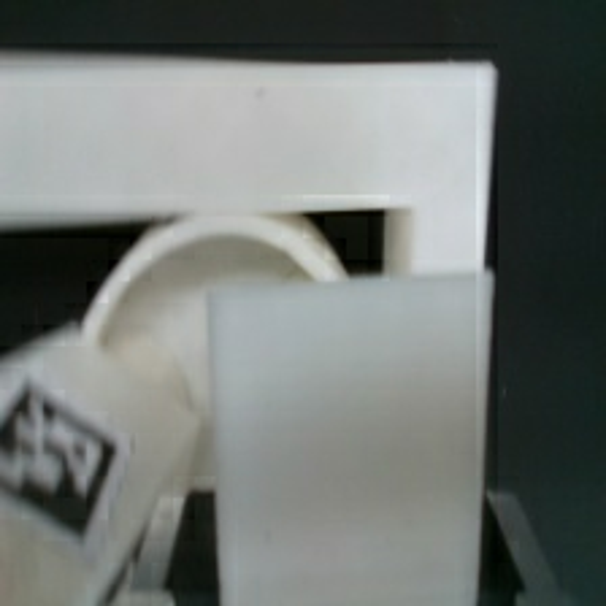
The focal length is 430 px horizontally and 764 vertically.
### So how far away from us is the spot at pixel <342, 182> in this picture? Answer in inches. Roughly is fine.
4 inches.

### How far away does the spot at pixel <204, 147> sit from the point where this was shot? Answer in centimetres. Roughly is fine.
11 centimetres.

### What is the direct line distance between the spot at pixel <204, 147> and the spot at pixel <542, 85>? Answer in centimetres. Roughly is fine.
11 centimetres.

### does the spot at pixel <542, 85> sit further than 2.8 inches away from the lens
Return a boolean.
True

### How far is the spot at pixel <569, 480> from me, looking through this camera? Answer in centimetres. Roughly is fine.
17 centimetres.

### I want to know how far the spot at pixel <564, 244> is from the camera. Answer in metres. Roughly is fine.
0.15 metres.

